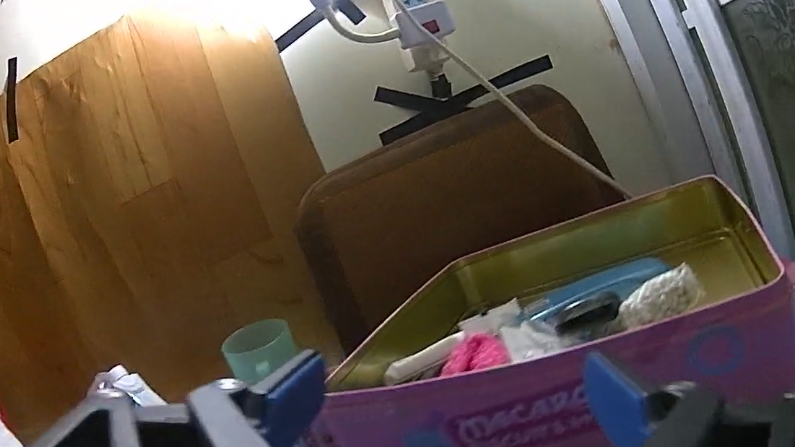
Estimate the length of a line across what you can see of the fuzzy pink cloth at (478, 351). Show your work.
Actual size: about 3.9 cm
Endpoints: (449, 357), (505, 346)
Size in pixels = sqrt((505 - 449)^2 + (357 - 346)^2) = 57 px
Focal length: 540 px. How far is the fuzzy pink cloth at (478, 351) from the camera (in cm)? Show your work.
Depth = focal length * actual size / size in pixels = 540 * 3.9 / 57 = 36.9 cm
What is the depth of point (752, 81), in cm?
46.6
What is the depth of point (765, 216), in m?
0.51
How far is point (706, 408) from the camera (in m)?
0.08
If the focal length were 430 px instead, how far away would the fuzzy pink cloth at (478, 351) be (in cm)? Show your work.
Depth = focal length * actual size / size in pixels = 430 * 3.9 / 57 = 29.4 cm
